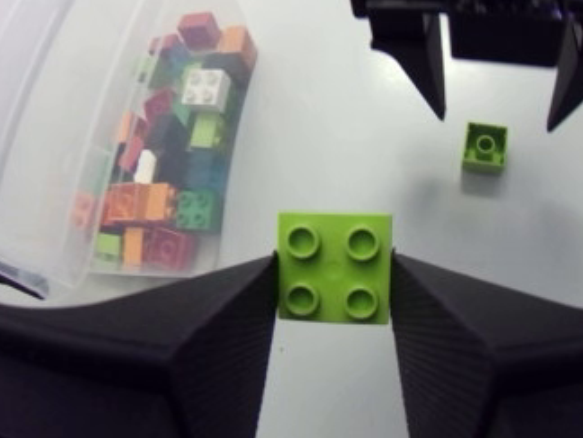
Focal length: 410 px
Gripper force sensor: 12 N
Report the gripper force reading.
12 N
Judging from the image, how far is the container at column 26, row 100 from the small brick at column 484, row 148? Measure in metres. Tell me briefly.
Looks like 0.374 m.
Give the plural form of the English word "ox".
The plural of "ox" is "oxen".
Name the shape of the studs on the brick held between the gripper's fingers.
Round, with hollow centres
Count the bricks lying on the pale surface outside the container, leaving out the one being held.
There is one brick lying on the surface.
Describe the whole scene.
A gripper with dark fingers holds a bright green toy brick above a pale, smooth surface. On the left, a see-through plastic container holds a jumble of colourful toy bricks. Another green brick lies on the surface at the upper right, near a second set of dark jaws.
